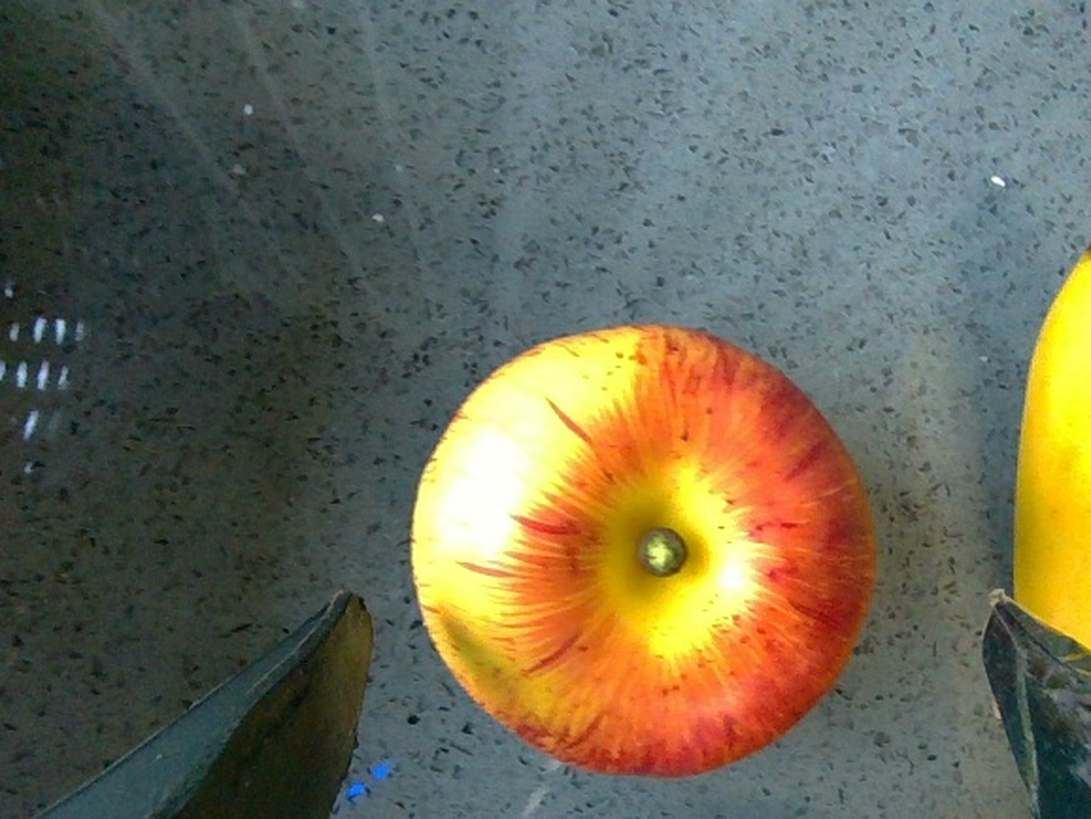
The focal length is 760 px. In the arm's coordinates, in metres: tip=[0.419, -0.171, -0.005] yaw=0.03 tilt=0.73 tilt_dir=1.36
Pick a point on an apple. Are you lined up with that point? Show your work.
Apple: pixel (642, 548)
Spot straight below the gripper: (664, 620)
Gap right in the image ≈ -0.003 m
Gap up in the image ≈ 0.010 m
Image right, in the arm's axes = (cos(yaw), sin(yaw)) = (cos(0.03), sin(0.03)) = (1.000, 0.030)
Image up, in the arm's axes = (-sin(yaw), cos(yaw)) = (-0.030, 1.000)
Move = gap right * image right + gap up * image up = -0.003 * (1.000, 0.030) + 0.010 * (-0.030, 1.000) = (-0.003, 0.010) m
Target = tip + move = (0.419, -0.171) + (-0.003, 0.010) = (0.416, -0.161) m
Length of the move = sqrt((-0.003)^2 + 0.010^2) = 0.010 m
Lined up (within 0.02 m)? 0.010 < 0.02, so yes
